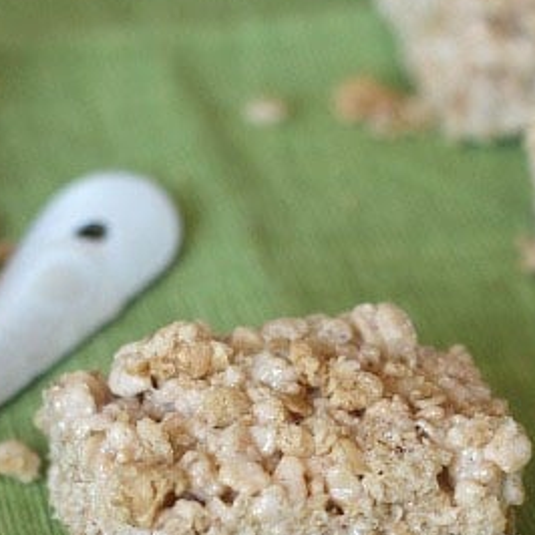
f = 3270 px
- the rice krispie treat square at [288, 489] z-depth: 39.7 centimetres
- the spoon handle z-depth: 45.7 centimetres
- the spot at [455, 473] z-depth: 40.6 centimetres
- the spot at [135, 421] z-depth: 40.7 centimetres
- the spot at [463, 93] z-depth: 51.8 centimetres
- the spot at [332, 222] z-depth: 49.8 centimetres
- dist the spoon handle at [23, 322] to the spot at [332, 222]: 6.3 centimetres
- Euclidean distance the rice krispie treat square at [288, 489] to the spot at [455, 473]: 2.2 centimetres
